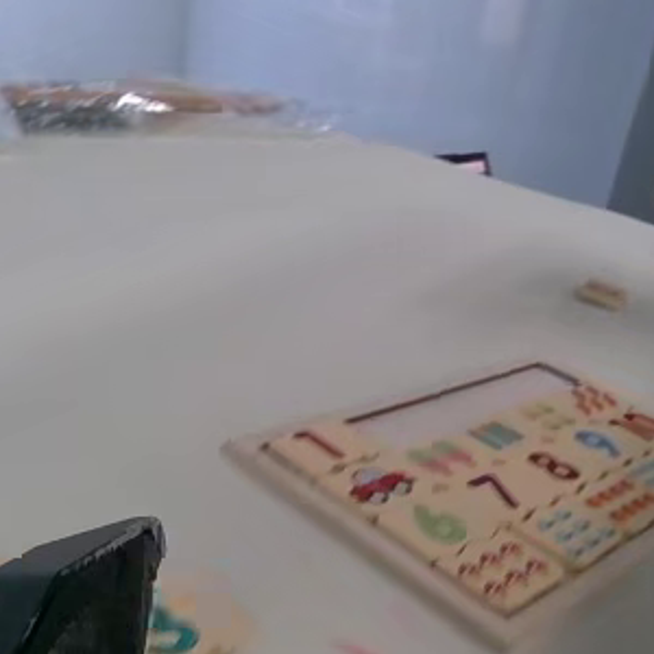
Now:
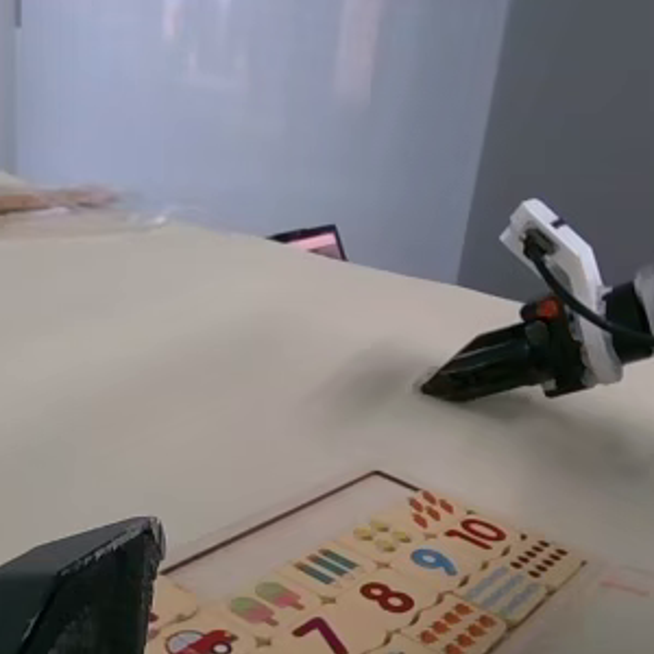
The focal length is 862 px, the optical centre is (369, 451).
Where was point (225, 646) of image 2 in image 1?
[406, 485]
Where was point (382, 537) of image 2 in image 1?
[548, 417]
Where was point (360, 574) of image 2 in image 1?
[528, 444]
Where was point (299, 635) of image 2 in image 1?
[473, 486]
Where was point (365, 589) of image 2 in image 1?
[533, 457]
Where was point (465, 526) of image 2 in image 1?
[628, 418]
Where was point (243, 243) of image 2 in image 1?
[404, 155]
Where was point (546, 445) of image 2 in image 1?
out of view
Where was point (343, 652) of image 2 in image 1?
[514, 505]
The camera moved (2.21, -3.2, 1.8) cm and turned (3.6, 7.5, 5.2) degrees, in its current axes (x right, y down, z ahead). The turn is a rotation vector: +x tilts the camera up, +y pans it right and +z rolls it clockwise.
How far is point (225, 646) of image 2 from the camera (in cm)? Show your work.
Same point in image 1: (406, 485)
Lens distortion: small
Corrected for the turn = (406, 485) rotated by (-3.6, -7.5, -5.2) degrees = (298, 541)
Parallax in y = 541 - 646 = -105 px
Pixels from centre = 541 - 451 = 90 px
Depth = (focal length × move down - pixels from centre × move ahead) / parallax = (862 × (-3.2) - 90 × 1.8) / (-105) = (-2758.4 - 162) / (-105) = -2920.4 / (-105) = 27.8 cm
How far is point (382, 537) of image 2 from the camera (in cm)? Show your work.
Same point in image 1: (548, 417)
Lens distortion: small
Corrected for the turn = (548, 417) rotated by (-3.6, -7.5, -5.2) degrees = (431, 461)
Parallax in y = 461 - 537 = -76 px
Pixels from centre = 461 - 451 = 10 px
Depth = (focal length × move down - pixels from centre × move ahead) / parallax = (862 × (-3.2) - 10 × 1.8) / (-76) = (-2758.4 - 18) / (-76) = -2776.4 / (-76) = 36.5 cm
